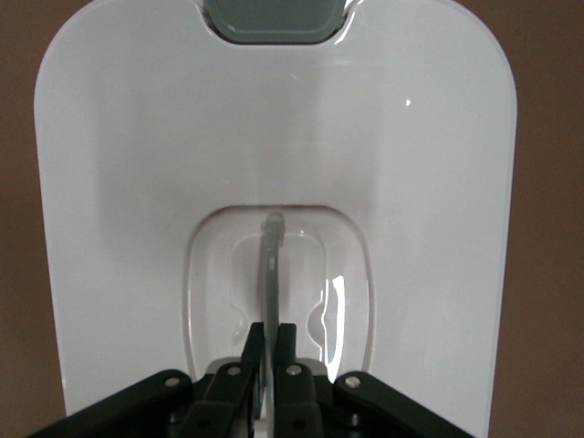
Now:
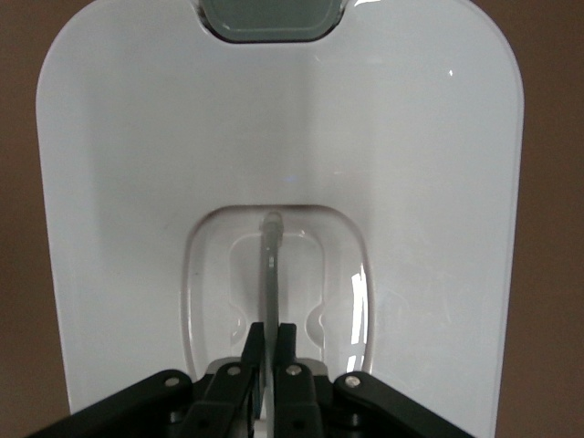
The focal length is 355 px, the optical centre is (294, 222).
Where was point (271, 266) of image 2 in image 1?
moved
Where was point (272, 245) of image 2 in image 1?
moved
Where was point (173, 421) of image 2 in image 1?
on the gripper
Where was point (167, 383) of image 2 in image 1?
on the gripper
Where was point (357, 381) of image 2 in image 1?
on the gripper
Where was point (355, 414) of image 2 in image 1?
on the gripper
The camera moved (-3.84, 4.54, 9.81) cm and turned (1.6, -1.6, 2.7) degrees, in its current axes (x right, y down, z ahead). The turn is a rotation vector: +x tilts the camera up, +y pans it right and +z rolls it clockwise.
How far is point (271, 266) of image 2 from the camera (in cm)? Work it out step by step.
Match in image 1: it moved, so can't triangulate
Estimated depth ≈ 17.4 cm
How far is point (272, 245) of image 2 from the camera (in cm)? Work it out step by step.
Match in image 1: it moved, so can't triangulate
Estimated depth ≈ 17.4 cm
